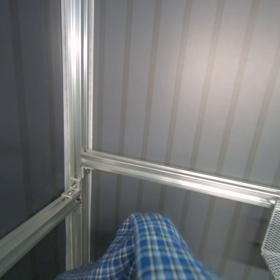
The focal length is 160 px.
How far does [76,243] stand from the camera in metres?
0.443

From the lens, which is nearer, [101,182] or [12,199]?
[12,199]

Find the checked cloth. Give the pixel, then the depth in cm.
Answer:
(152,250), 6.3 cm

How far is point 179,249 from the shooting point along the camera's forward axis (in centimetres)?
6.3

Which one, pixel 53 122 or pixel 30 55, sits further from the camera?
pixel 53 122

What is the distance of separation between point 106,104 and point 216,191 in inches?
11.65

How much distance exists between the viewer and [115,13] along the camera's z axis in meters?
0.315

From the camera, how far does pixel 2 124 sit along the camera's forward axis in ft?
0.813

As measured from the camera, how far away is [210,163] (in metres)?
0.322

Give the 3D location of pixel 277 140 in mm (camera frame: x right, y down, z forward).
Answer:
(266, 0, 272)

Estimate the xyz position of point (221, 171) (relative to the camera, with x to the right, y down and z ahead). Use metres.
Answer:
(0.177, 0.064, 0.319)

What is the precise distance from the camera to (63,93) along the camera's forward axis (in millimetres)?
340

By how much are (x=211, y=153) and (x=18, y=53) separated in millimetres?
362

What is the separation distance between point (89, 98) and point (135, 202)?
0.838 feet

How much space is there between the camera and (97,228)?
0.450 metres

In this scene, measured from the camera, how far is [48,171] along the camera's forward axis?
339mm

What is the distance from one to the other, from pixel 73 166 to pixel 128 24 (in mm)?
307

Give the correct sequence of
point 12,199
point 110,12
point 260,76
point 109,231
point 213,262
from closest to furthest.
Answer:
point 260,76 < point 12,199 < point 110,12 < point 213,262 < point 109,231
